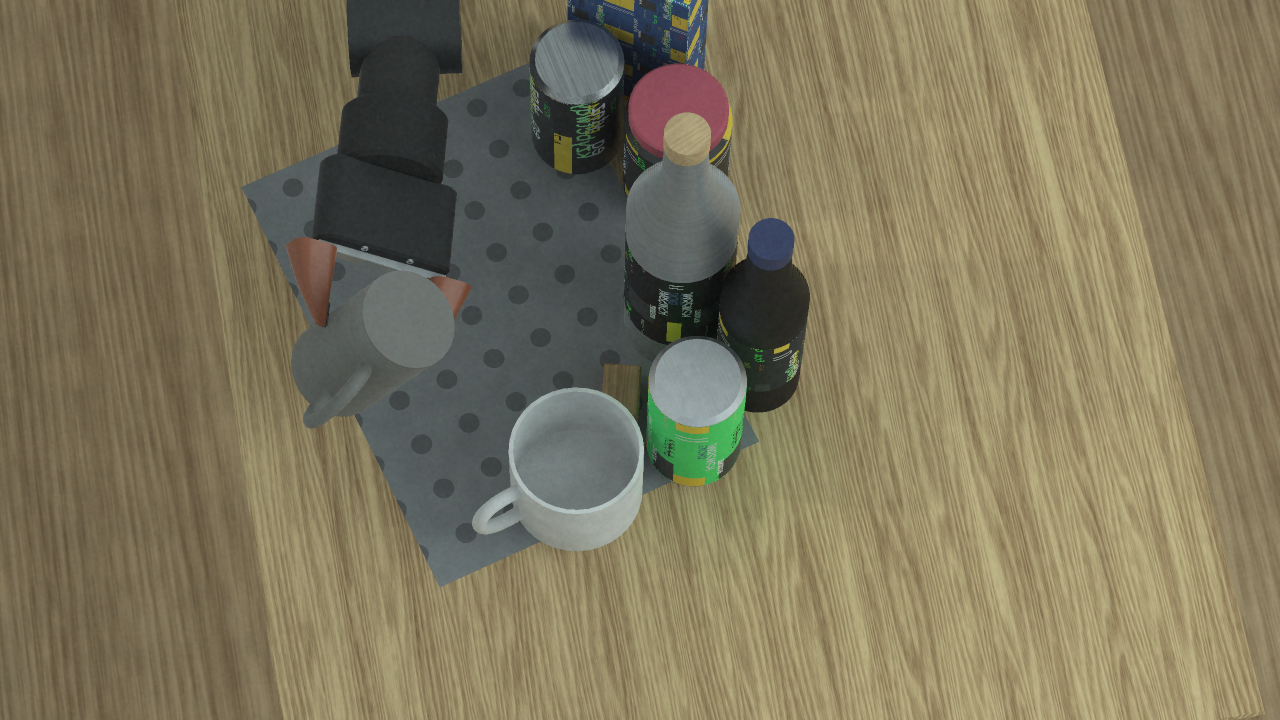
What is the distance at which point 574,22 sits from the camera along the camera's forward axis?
103.72 inches

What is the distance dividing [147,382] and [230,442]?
10.1cm

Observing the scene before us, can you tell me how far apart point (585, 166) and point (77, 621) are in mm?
983

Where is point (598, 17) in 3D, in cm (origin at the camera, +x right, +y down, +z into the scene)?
(-2.9, -23.9, 264.3)

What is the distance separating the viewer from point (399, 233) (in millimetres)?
2559

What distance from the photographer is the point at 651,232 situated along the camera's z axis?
248.9 cm

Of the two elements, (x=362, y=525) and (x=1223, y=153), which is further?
(x=1223, y=153)

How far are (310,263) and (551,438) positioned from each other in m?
0.232

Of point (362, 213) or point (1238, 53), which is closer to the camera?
point (362, 213)

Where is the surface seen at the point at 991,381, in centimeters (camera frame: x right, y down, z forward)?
(24.8, 1.5, 266.8)

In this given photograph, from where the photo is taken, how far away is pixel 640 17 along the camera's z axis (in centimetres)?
261.7

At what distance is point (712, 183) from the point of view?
2.468 meters

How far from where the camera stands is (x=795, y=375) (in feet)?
8.624

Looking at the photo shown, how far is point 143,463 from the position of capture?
11.613 feet

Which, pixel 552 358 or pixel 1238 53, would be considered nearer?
pixel 552 358

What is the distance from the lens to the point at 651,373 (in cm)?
253.8

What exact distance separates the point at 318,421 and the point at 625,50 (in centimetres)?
37.0
